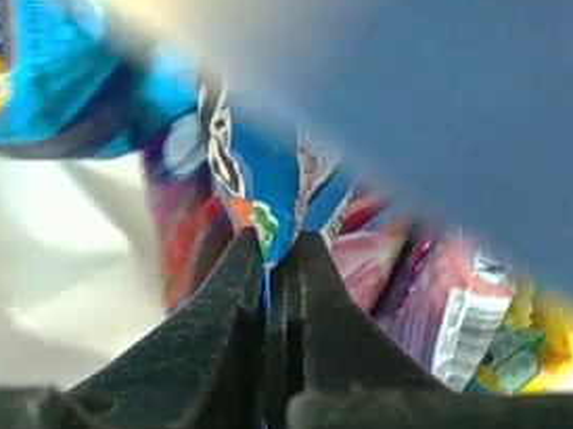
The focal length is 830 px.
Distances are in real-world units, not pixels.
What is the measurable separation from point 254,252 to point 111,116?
0.127 m

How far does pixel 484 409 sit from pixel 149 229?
0.279 m

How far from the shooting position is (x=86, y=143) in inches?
9.52

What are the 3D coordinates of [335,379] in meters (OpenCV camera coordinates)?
(0.005, 0.016, 0.083)

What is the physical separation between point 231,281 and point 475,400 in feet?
0.267

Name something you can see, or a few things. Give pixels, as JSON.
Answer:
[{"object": "small blue packet", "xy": [266, 187]}]

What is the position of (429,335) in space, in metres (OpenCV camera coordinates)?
(0.036, 0.030, 0.207)

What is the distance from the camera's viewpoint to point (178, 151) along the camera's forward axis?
26.5cm

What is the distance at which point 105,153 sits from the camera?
10.40 inches

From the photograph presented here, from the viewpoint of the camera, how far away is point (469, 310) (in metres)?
0.205

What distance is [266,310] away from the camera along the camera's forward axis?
0.111 m

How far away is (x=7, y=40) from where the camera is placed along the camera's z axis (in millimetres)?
183

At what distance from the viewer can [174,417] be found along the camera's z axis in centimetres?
7.2

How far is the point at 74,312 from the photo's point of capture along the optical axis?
298 mm
